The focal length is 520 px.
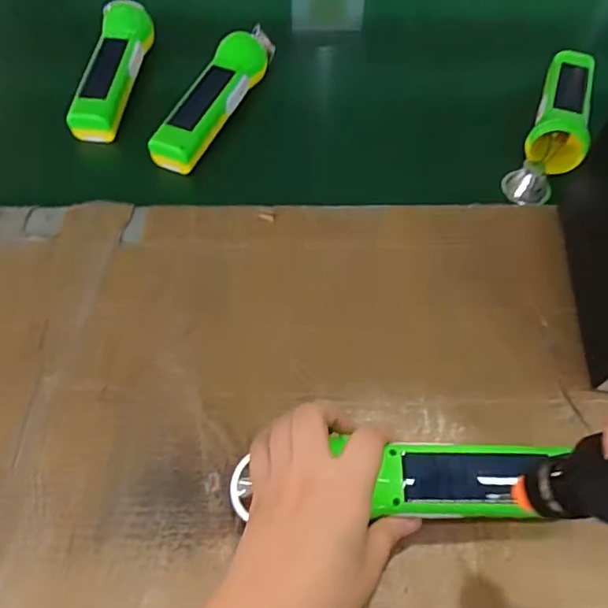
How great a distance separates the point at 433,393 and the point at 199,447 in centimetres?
17.1

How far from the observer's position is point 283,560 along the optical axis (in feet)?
0.86

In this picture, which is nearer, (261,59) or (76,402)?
(76,402)

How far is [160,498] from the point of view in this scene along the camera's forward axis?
0.34 meters

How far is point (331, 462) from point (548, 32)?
982 millimetres

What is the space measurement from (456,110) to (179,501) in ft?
3.20

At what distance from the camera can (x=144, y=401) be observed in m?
0.37

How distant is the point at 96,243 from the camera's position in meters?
0.44

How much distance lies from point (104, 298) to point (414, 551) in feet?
0.97

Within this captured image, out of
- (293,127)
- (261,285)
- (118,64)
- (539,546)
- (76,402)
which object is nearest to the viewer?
(539,546)

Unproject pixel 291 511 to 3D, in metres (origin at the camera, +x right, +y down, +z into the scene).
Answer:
(-0.006, 0.110, 0.276)

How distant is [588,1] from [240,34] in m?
0.72

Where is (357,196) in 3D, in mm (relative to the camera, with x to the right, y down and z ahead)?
(115, -229, 1114)

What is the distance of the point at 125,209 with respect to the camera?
0.46m

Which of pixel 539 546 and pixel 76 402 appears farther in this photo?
pixel 76 402

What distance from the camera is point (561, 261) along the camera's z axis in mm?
433

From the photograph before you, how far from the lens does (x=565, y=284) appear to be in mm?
422

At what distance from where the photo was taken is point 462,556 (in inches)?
12.74

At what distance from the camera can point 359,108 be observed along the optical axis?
1054mm

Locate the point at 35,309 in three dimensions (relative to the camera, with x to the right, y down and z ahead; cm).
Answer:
(-21.3, 0.4, 41.3)

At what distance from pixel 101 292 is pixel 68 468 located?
0.14 meters

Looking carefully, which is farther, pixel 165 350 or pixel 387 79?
pixel 387 79

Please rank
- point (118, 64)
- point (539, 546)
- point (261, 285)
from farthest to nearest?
point (118, 64) → point (261, 285) → point (539, 546)
